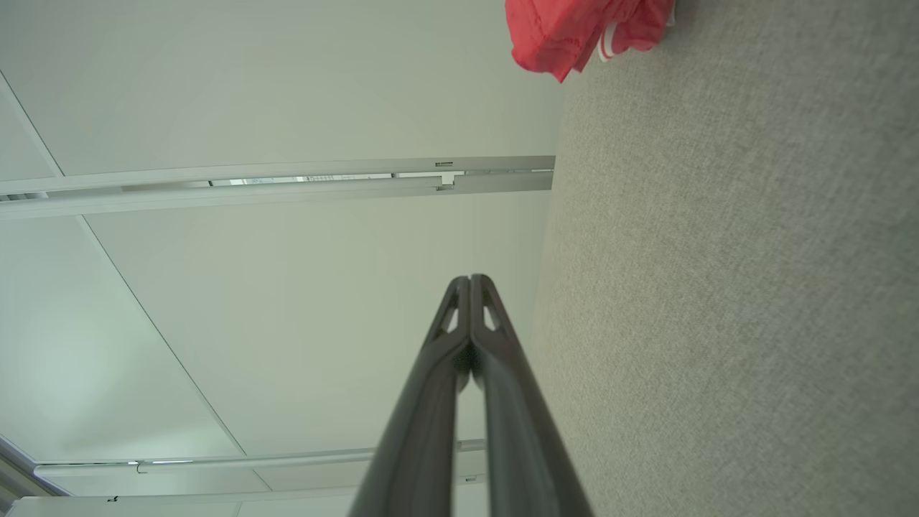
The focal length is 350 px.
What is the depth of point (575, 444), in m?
0.35
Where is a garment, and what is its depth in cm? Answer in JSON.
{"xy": [574, 29], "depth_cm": 15.6}
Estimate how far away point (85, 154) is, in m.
0.60
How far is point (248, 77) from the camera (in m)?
0.56
